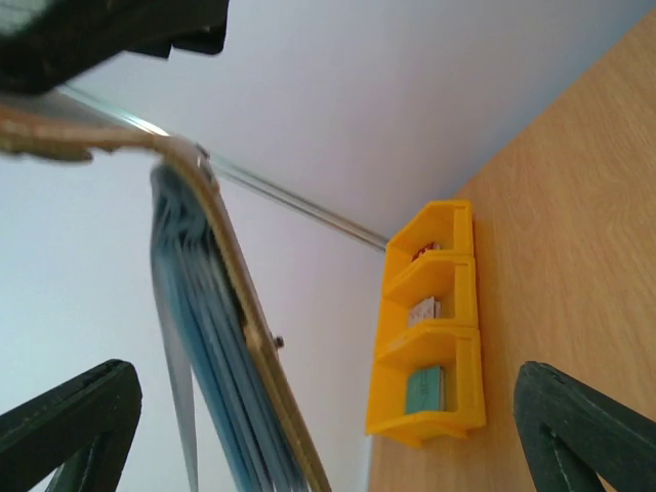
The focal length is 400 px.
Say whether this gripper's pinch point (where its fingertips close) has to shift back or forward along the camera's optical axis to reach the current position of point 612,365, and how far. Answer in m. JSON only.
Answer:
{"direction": "forward", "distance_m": 0.268}

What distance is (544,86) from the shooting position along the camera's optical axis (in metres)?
0.633

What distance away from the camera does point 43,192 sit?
707 mm

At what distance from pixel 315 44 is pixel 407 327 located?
0.498m

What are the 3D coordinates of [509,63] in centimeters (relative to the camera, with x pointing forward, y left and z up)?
(61.9, -28.8, 28.0)

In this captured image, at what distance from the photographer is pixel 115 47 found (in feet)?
0.263

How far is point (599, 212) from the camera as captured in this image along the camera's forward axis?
447mm

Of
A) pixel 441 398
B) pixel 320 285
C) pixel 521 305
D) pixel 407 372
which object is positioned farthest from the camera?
pixel 320 285

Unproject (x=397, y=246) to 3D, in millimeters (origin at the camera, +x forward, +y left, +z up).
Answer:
(768, -138, -7)

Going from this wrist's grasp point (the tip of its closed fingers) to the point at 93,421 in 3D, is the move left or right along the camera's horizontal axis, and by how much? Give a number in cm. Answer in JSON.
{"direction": "left", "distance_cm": 4.6}

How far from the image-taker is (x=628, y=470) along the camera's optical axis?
61mm

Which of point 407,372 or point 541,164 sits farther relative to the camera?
point 407,372

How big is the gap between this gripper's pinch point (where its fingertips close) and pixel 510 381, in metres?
0.443

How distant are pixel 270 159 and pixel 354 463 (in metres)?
0.608

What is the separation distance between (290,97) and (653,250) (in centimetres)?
59.5

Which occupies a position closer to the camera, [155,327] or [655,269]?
[655,269]

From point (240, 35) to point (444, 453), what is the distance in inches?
27.86

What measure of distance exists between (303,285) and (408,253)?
0.223 m

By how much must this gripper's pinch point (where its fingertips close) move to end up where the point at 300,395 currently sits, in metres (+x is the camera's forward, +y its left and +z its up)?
(0.607, 0.043, -0.233)

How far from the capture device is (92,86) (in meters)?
0.824

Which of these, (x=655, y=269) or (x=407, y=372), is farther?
(x=407, y=372)

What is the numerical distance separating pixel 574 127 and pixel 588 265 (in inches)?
8.75

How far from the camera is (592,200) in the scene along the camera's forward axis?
18.27 inches

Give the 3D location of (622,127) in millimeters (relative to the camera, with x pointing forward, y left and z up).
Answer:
(467, -350, 136)

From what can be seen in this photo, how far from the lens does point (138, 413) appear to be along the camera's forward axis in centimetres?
9.6

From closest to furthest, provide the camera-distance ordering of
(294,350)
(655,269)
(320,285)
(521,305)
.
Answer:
1. (655,269)
2. (521,305)
3. (294,350)
4. (320,285)

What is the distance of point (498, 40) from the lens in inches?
23.61
